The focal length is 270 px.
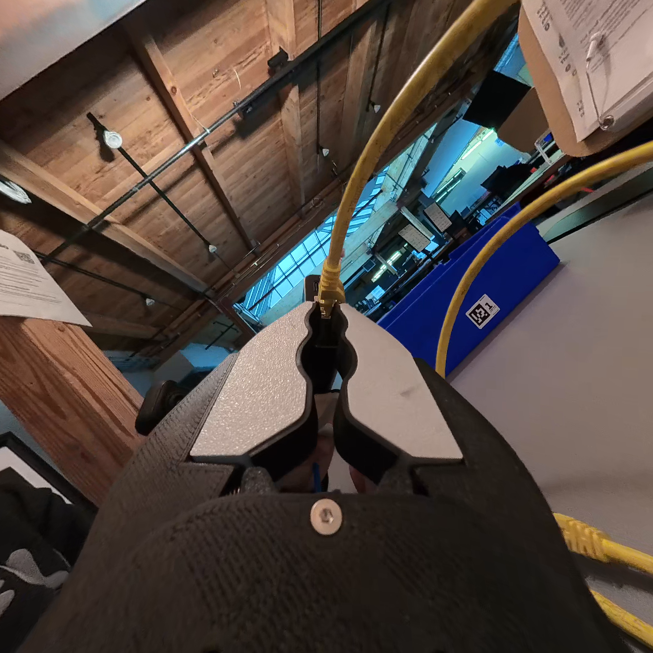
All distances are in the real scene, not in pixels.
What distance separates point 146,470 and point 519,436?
8.90 inches

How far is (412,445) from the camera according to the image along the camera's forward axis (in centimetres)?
6.7

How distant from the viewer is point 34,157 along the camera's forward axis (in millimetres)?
2101

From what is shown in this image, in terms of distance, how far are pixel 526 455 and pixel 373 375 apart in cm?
16.2

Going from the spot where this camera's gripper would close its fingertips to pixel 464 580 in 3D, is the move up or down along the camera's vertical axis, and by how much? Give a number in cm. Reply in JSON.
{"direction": "down", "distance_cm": 4.8}

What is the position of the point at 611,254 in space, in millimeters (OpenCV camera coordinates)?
(307, -78, 296)

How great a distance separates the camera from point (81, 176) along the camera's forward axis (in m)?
2.430

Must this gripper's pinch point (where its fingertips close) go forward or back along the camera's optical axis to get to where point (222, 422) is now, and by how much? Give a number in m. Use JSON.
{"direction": "back", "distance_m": 0.073}

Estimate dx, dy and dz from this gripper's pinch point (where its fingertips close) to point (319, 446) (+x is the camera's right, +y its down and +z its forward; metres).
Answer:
(-0.006, 0.099, 0.063)

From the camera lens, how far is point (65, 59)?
1.837m

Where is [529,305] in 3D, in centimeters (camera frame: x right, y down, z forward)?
(26.0, -2.6, 35.0)

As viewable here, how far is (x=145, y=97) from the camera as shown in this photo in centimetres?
232.7

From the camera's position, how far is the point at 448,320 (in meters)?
0.151

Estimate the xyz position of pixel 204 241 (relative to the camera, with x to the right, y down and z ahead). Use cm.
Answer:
(-189.5, -131.9, 425.9)

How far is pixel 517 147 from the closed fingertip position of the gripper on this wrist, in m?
2.208

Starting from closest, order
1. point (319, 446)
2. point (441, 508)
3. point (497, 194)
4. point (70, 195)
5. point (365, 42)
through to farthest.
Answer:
1. point (441, 508)
2. point (319, 446)
3. point (70, 195)
4. point (365, 42)
5. point (497, 194)

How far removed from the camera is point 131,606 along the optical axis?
4.0 centimetres

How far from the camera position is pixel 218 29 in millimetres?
2333

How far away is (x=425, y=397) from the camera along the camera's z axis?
0.079m

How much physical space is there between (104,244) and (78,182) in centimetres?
80.0

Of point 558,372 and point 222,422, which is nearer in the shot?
point 222,422

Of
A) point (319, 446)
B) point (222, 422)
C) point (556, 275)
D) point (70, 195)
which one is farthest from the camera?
point (70, 195)

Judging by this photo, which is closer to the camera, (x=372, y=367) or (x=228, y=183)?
(x=372, y=367)

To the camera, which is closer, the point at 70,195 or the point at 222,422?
the point at 222,422

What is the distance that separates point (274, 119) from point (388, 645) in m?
4.476

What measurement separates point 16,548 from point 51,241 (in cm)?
357.4

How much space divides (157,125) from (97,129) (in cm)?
53.4
